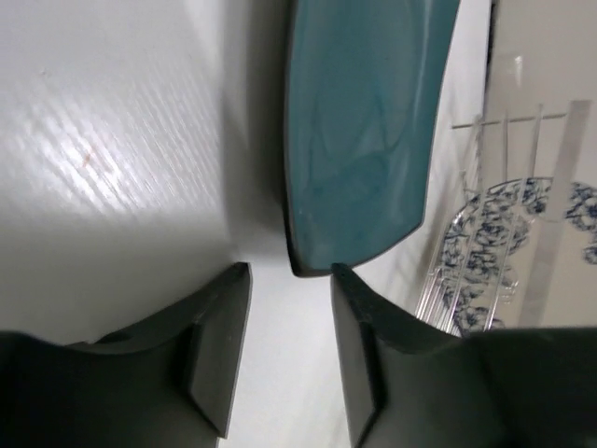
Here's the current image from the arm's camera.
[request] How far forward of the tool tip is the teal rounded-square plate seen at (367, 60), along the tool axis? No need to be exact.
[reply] Roughly 96 millimeters ahead of the tips.
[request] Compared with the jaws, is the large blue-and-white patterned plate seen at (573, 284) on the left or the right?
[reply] It's right for the large blue-and-white patterned plate seen at (573, 284).
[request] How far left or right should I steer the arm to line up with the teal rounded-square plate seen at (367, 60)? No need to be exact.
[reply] 39 millimeters to the right or so.
